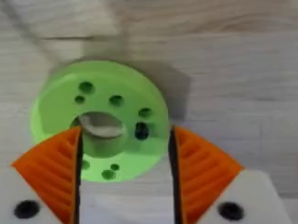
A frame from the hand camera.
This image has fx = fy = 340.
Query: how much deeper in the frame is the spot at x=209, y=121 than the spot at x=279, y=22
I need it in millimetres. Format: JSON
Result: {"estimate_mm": 37}
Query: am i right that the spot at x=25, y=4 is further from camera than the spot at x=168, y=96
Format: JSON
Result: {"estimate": false}
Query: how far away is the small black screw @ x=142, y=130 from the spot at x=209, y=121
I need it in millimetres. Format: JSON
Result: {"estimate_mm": 51}
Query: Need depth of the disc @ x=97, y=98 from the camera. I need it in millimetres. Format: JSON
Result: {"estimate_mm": 198}
